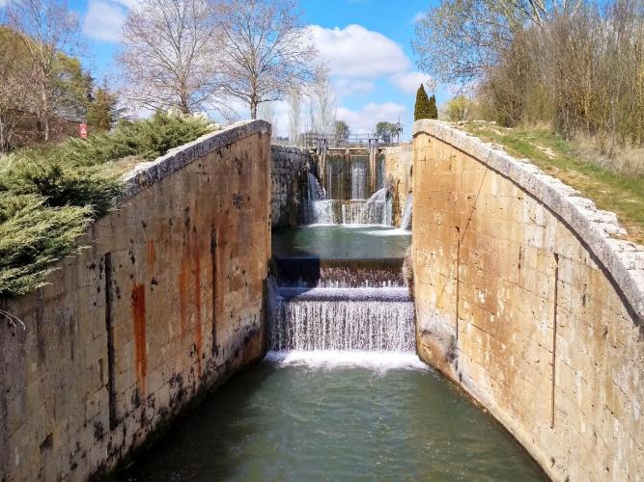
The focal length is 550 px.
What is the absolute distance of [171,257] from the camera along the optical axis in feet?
27.0

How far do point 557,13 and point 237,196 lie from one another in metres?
8.23

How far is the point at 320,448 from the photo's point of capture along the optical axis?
772cm

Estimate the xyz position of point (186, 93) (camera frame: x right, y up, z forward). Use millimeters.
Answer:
(-5232, 5707, 21532)

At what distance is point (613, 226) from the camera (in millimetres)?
5847

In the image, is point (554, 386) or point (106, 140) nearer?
point (554, 386)

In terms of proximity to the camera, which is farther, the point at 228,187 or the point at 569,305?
the point at 228,187

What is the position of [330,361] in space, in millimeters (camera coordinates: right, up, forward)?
(174, -2375, 10883)

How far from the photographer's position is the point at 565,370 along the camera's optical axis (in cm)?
631

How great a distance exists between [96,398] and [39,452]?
1.13 metres

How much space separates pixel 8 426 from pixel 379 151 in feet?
71.2

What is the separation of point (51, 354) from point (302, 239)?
45.8ft

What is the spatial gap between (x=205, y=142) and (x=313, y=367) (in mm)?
4645

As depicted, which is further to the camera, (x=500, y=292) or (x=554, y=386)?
(x=500, y=292)

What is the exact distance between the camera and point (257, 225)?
37.5 feet

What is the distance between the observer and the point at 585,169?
852cm

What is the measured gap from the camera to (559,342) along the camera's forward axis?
6470mm

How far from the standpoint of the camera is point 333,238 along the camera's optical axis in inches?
747

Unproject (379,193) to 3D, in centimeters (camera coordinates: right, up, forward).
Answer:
(244, 201, 2308)

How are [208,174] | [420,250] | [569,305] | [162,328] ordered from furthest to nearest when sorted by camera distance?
[420,250] > [208,174] > [162,328] > [569,305]

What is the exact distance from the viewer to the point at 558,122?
11576 mm

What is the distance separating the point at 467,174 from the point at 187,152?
463 centimetres

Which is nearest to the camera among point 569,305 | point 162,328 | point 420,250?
point 569,305
